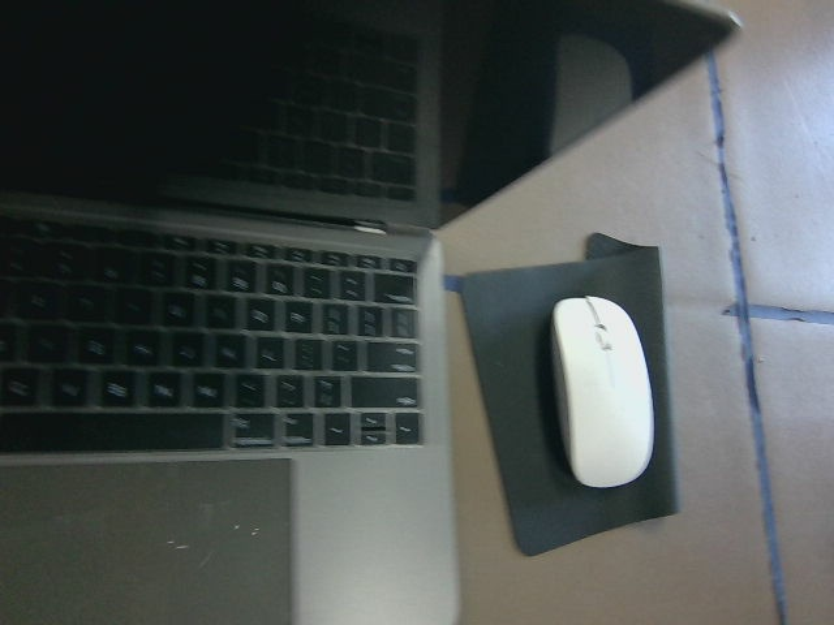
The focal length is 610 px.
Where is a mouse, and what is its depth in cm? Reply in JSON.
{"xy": [601, 371], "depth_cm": 35.2}
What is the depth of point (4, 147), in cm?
23.2
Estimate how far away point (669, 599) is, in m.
0.374
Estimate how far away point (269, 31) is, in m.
0.161
